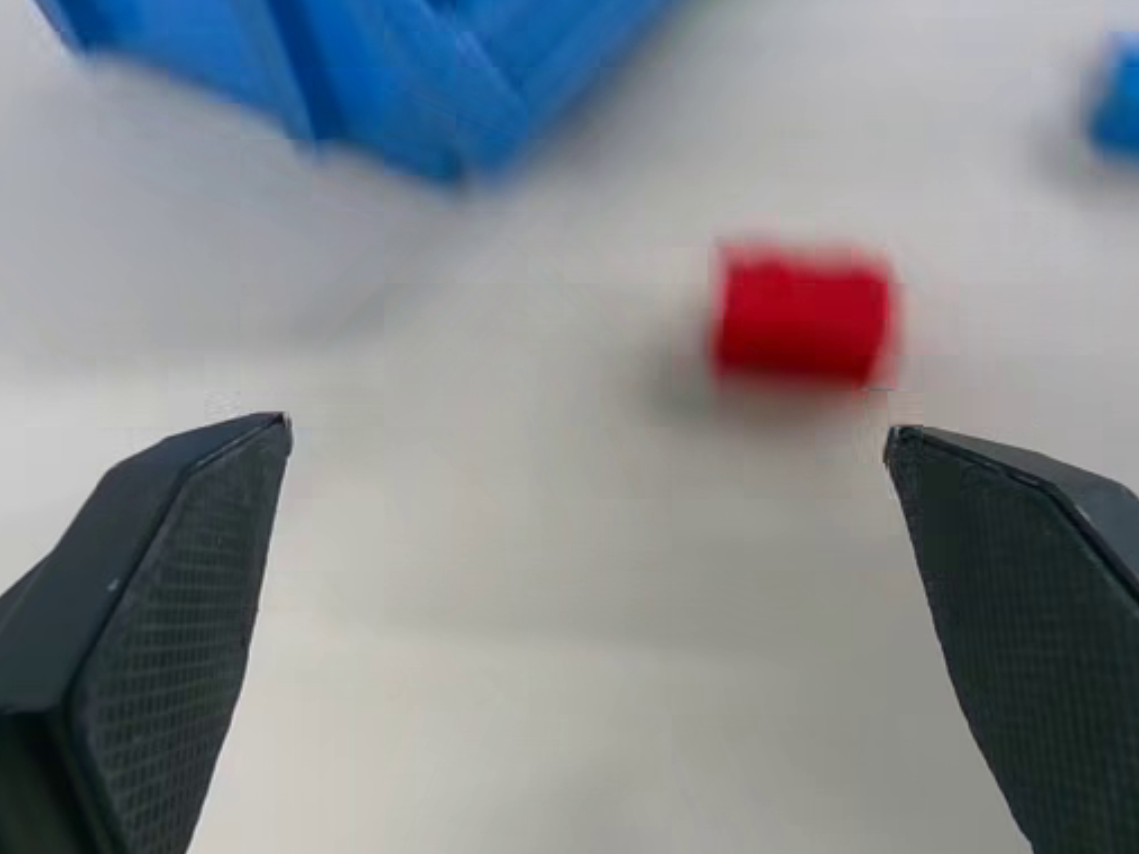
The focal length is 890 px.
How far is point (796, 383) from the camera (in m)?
0.166
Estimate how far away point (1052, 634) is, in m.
0.071
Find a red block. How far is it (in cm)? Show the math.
Position in the image: (803, 313)
Edge pixels: (714, 312), (900, 322)
Size in pixels = sqrt((900 - 714)**2 + (322 - 312)**2) = 186 px
Actual size ~ 3.2 cm
Distance from the camera = focal length * actual size / size in pixels = 890 * 3.2 / 186 = 15.3 cm
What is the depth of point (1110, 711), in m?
0.065
